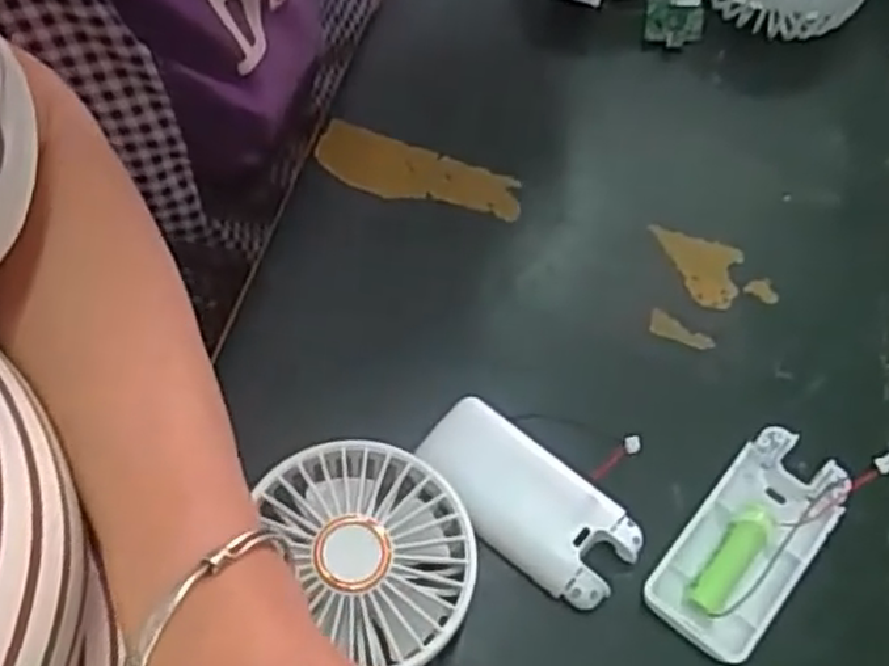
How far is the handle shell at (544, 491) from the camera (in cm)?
38.7
